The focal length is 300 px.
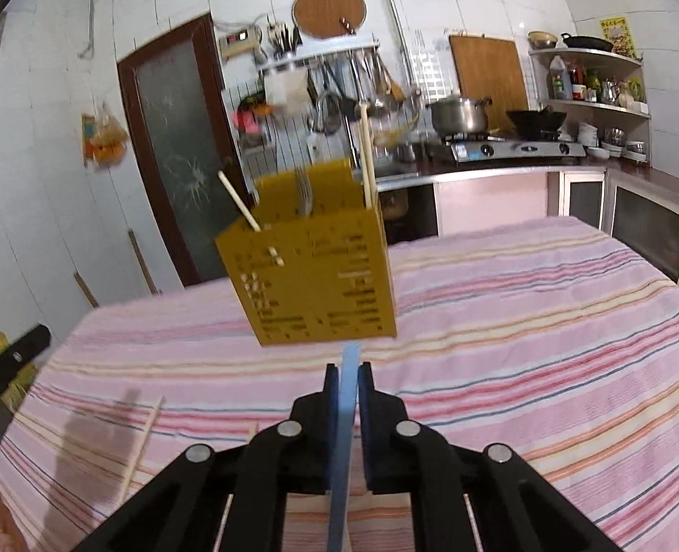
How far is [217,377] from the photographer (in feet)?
0.903

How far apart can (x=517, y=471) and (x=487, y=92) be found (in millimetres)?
1747

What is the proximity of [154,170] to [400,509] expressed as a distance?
1.860 m

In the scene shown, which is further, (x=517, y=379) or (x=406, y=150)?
(x=406, y=150)

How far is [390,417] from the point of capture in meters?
0.088

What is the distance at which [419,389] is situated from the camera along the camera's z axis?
213 millimetres

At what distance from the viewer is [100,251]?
1264mm

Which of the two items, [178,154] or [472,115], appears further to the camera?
[178,154]

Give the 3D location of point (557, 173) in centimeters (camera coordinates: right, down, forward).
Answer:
(87.9, -43.4, 92.1)

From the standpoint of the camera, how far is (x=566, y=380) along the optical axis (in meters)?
0.172

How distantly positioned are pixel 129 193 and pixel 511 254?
6.352 ft

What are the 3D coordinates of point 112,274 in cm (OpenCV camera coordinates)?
(-129.8, -3.0, 134.6)

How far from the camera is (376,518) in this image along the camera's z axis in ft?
0.431

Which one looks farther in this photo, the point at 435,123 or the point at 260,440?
the point at 435,123

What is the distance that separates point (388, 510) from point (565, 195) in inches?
51.96

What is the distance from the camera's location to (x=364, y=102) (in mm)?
1216

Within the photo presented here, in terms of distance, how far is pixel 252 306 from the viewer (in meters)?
0.293

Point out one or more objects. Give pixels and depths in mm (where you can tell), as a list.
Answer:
- gold perforated utensil caddy (311,286): 271 mm
- spoon (341,459)
